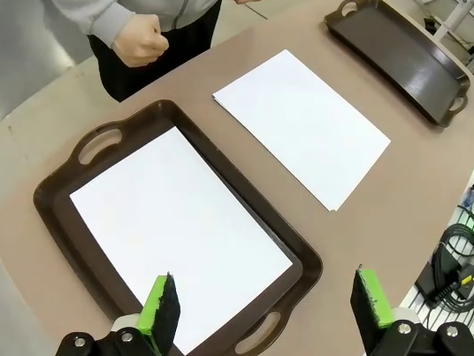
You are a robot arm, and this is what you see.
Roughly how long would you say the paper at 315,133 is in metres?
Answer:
0.295 meters.
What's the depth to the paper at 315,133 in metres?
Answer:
Estimated at 0.582 meters.
